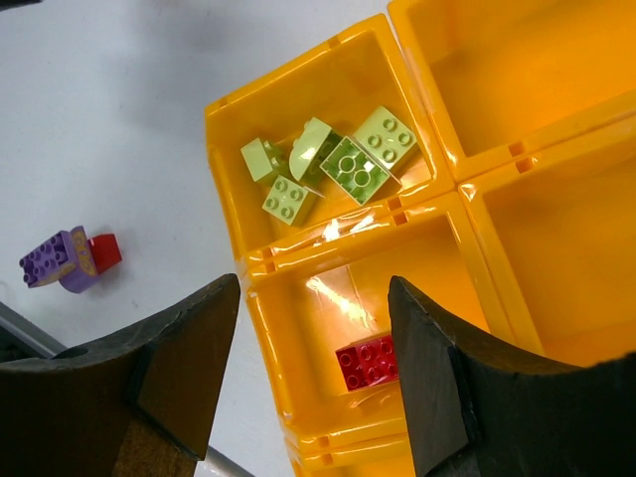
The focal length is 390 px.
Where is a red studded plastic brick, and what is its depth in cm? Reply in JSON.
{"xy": [368, 363], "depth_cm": 28.2}
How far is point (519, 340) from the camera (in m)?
0.198
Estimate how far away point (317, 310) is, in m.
0.319
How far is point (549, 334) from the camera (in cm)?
25.8
